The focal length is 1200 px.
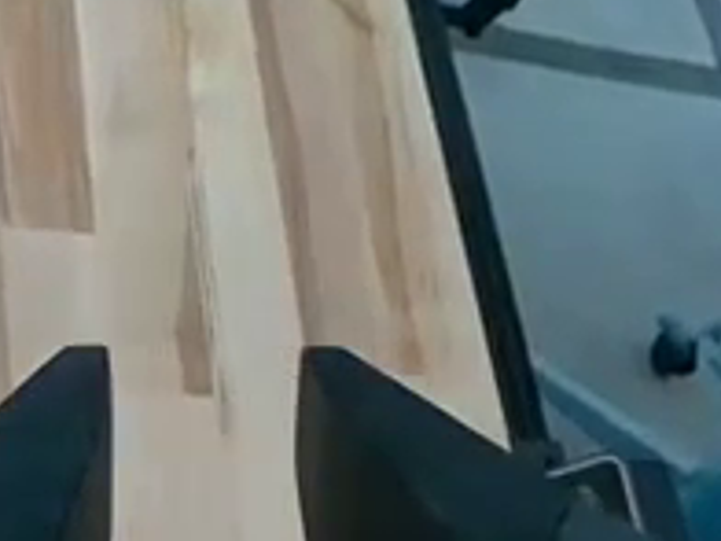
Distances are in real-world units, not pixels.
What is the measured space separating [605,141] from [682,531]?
1.66m

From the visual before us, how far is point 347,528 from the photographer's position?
0.305 feet

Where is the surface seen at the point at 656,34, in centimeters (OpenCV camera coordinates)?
(53.0, -43.8, 232.8)

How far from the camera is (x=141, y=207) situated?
18.71 inches

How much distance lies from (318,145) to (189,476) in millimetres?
173

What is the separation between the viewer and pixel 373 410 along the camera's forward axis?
9.3cm

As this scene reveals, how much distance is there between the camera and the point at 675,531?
0.49m

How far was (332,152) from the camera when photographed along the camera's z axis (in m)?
0.55

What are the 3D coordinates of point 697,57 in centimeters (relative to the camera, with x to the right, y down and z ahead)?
(60.8, -40.1, 236.3)

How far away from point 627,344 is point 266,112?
1.45m

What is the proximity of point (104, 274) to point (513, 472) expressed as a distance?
1.262ft

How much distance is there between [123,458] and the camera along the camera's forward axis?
1.401 ft

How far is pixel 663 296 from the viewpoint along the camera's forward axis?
2.00m

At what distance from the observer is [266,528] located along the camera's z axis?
0.45 m

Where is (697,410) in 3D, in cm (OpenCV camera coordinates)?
(48.7, 20.5, 193.8)

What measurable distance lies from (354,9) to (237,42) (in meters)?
0.08

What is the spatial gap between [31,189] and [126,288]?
0.05 meters

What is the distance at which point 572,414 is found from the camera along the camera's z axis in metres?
1.66
